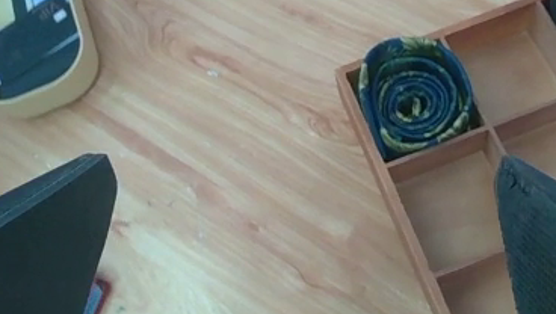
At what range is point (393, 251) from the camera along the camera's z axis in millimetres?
496

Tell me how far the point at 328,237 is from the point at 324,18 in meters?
0.198

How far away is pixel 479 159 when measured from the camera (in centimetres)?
49.8

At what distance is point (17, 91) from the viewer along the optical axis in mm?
578

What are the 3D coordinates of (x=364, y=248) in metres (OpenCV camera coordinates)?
(0.067, 0.068, 0.500)

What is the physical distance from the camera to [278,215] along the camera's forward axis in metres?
0.521

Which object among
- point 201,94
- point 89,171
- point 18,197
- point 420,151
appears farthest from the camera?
point 201,94

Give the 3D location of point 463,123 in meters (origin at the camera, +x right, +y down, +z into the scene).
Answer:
(0.135, -0.025, 0.464)

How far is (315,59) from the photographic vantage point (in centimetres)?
56.3

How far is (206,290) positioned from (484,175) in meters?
0.229

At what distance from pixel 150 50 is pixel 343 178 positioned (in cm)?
21.6

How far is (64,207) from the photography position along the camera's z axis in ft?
0.417

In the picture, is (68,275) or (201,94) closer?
(68,275)

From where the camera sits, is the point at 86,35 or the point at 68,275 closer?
the point at 68,275

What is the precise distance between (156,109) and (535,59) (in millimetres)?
324

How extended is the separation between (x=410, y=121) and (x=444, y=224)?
81 millimetres

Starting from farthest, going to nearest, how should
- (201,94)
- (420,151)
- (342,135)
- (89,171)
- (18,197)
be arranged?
(201,94) > (342,135) > (420,151) > (89,171) > (18,197)

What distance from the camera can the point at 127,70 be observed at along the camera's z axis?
0.591 m

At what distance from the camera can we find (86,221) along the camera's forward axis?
13.9 cm

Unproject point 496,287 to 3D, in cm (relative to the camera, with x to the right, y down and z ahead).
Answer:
(15.4, 9.1, 46.0)

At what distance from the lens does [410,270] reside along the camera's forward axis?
19.27 inches

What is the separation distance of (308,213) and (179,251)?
0.346 ft

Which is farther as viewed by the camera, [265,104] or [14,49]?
[14,49]
